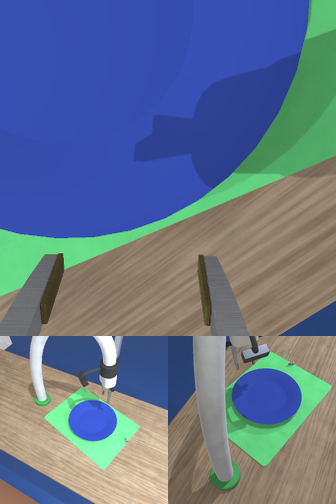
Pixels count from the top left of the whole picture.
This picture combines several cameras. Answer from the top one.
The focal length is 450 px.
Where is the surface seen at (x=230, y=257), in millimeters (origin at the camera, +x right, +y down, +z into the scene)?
(42, 59, 305)

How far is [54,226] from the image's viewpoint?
268mm

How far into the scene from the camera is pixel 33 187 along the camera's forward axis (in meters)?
0.27

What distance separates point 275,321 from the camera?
0.33 meters

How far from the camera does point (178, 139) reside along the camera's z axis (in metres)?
0.25

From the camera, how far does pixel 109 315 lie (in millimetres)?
327

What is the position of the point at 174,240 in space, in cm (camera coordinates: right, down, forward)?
(0.5, 4.8, 29.9)

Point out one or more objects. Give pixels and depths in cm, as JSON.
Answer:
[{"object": "plate", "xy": [84, 34], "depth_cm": 23.5}]

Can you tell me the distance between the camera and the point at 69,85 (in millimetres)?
247

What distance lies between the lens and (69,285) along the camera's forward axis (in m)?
0.32

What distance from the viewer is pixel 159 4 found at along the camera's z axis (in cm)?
22.8

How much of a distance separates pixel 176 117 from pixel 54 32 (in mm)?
81
